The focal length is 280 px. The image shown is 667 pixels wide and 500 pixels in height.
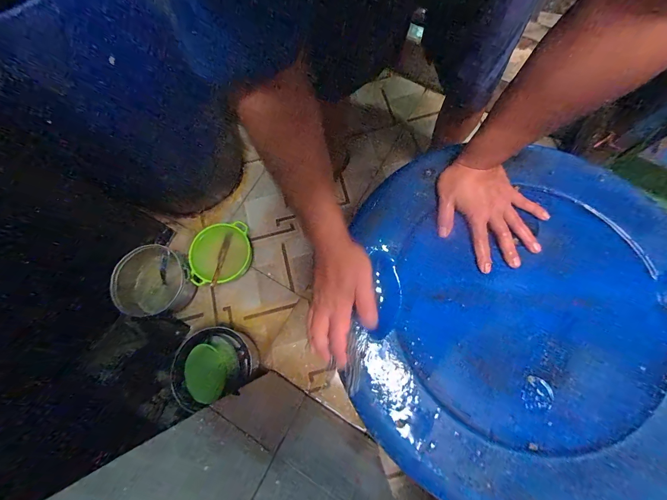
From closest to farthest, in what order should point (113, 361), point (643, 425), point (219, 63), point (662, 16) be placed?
point (662, 16) < point (643, 425) < point (219, 63) < point (113, 361)

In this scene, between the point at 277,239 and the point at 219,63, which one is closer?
the point at 219,63

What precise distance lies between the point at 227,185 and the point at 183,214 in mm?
204

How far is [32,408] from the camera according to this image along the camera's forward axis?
2.367 ft

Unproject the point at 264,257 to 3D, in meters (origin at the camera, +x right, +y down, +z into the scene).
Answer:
(-0.261, 0.028, 1.071)

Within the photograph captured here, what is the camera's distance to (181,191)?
98.4 centimetres

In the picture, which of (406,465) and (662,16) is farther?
(406,465)

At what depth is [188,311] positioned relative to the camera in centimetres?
102.3

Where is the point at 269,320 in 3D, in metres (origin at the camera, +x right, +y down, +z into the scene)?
(-0.231, 0.254, 1.028)

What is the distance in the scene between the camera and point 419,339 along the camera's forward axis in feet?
1.313

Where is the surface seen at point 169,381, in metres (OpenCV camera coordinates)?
(-0.553, 0.442, 0.958)

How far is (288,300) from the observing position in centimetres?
104.7

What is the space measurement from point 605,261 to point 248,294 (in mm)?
955

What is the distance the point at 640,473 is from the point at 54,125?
106.7 centimetres

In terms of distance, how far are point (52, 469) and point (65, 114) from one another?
863 millimetres

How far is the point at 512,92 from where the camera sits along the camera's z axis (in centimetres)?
32.6

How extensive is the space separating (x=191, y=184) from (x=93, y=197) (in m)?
0.324

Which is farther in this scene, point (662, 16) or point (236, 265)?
point (236, 265)

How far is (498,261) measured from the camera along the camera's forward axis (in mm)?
415

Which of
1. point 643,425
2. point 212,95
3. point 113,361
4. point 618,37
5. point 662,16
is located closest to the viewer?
point 662,16

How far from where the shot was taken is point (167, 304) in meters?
1.022

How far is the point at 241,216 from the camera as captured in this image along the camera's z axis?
3.614 ft

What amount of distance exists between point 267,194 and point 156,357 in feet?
2.284
